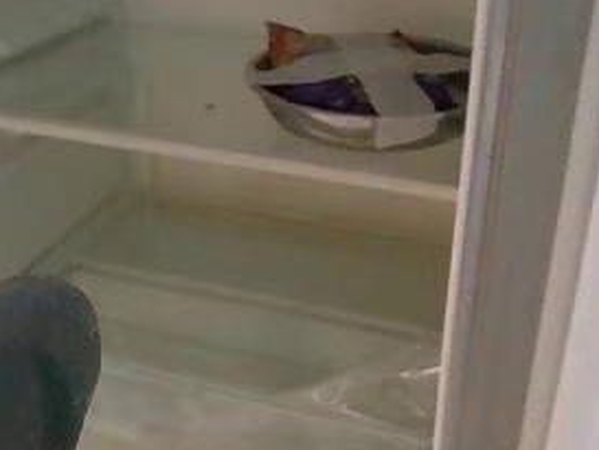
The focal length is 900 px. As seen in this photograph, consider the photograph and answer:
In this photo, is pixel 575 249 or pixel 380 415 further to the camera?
pixel 380 415

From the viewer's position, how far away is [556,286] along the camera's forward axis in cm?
32.2

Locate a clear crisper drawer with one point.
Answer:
[246,433]

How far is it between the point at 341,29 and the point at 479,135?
41.3 centimetres

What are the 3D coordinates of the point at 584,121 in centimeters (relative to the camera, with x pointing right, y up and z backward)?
(8.9, 3.2, -27.8)

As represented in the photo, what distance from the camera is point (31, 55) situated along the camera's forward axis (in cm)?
70.3

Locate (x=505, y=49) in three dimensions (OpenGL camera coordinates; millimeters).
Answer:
(70, 59, -305)

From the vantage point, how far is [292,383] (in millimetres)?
617

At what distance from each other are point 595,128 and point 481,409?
6.30 inches

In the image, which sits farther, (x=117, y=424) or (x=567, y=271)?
(x=117, y=424)

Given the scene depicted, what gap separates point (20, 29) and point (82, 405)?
633 millimetres

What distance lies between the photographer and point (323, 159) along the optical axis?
0.520 m

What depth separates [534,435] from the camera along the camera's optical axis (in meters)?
0.364

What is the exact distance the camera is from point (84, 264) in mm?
796

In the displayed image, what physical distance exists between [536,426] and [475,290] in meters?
0.061

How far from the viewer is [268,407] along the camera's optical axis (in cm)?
61.6

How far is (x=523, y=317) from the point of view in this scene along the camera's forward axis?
0.347m
